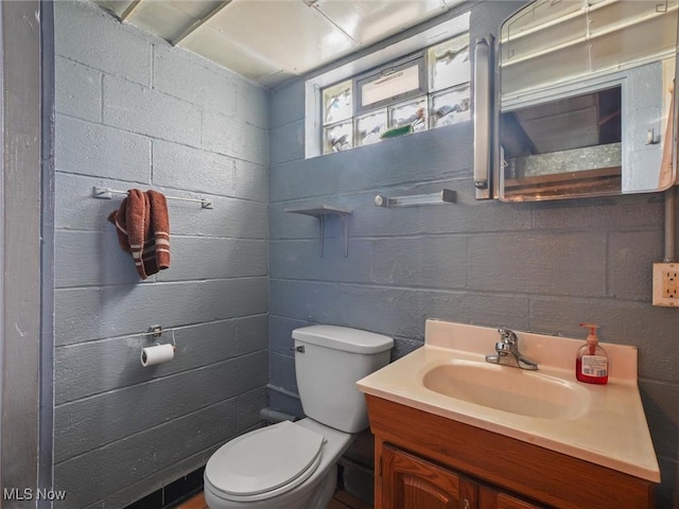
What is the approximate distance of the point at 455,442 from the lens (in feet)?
2.87

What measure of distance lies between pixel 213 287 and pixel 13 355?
4.32 feet

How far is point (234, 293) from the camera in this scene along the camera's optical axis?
1872 millimetres

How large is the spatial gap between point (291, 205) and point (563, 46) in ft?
4.46

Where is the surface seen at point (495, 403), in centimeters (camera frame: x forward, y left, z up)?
(115, -53, -50)

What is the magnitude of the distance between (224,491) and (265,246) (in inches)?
48.4

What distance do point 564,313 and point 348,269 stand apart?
908 mm

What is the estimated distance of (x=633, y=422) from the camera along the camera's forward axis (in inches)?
31.8

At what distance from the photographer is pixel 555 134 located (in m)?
1.18

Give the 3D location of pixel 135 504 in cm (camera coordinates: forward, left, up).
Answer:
(149, 89, -109)

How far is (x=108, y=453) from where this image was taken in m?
1.43

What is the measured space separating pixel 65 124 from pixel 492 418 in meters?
1.73

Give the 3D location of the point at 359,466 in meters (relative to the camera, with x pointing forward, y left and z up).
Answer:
(1.63, -0.09, -1.01)

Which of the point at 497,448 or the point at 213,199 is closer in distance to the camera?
the point at 497,448

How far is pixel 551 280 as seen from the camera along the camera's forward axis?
1184 millimetres

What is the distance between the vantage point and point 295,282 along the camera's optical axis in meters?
1.92

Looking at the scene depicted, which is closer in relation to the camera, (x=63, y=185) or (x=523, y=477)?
(x=523, y=477)

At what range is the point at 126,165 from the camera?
1462 mm

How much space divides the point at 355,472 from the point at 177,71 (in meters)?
2.10

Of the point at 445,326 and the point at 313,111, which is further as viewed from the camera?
the point at 313,111

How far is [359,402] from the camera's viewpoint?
1.44 metres

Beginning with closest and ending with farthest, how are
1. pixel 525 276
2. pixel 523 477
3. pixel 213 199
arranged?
pixel 523 477, pixel 525 276, pixel 213 199

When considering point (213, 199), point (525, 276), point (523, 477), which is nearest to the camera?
point (523, 477)
